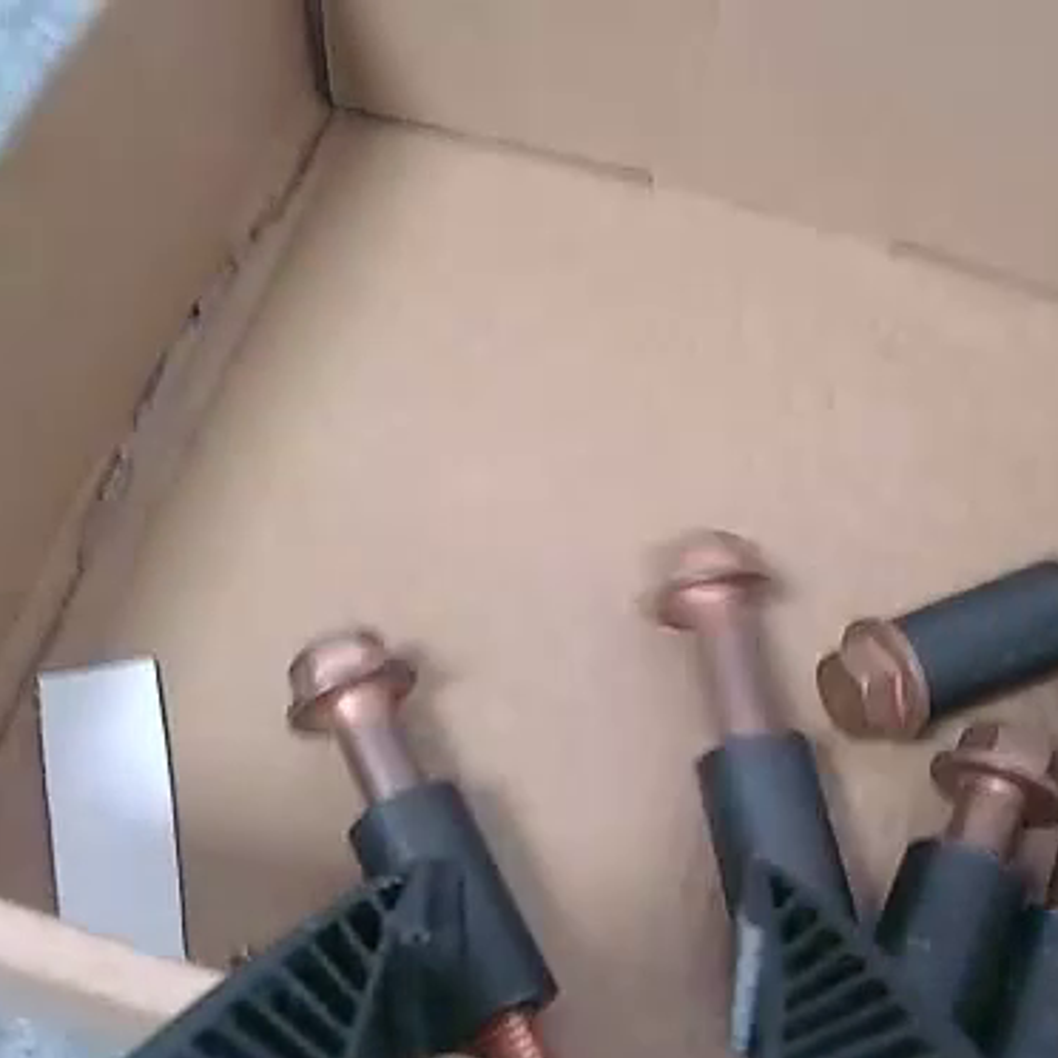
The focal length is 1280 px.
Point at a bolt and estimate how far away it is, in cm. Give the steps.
Pixel: (1002, 780)
Edge pixels: (947, 825), (1050, 745)
Size in the image = √((1050 − 947)² + (825 − 745)²) = 130 px
Physical size ≈ 2.0 cm
Distance = focal length × physical size / size in the image = 1280 × 2.0 / 130 = 19.7 cm
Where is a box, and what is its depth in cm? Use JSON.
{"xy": [388, 311], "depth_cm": 24.4}
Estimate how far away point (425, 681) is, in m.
0.214
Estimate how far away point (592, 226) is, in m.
0.258
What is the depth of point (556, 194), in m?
0.260
